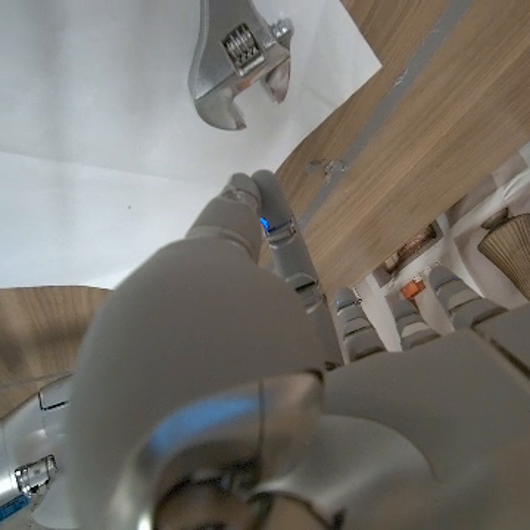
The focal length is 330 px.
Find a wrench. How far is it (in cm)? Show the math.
Pixel: (234, 62)
Endpoints: (192, 62), (289, 68)
Span in pixels = √((289 - 192)² + (68 - 62)²) = 97 px
True span ≈ 5.0 cm
Depth = focal length × true span / span in pixels = 330 × 5.0 / 97 = 17.0 cm
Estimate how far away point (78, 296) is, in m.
0.32
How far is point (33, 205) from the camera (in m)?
0.21
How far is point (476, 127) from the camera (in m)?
0.33
